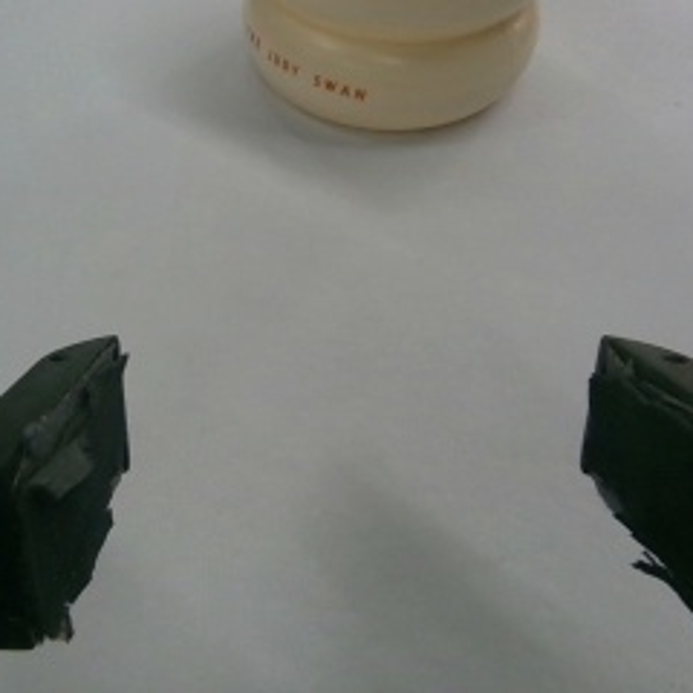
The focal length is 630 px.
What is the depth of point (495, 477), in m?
0.146
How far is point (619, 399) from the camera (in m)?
0.089
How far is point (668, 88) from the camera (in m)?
0.226
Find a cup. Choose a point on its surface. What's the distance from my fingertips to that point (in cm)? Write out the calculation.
Where the fingertips would meet: pixel (345, 394), depth ≈ 11.2 cm
Cup: pixel (391, 67), depth ≈ 18.7 cm
Forward = object depth − fingertip depth = 18.7 − 11.2 = 7.5 cm
Right of the fingertips ≈ 2.0 cm
Down from the fingertips ≈ -9.2 cm
Straight-line distance = √(forward² + right² + down²) = √(7.5² + 2.0² + (-9.2)²) = 12.0 cm
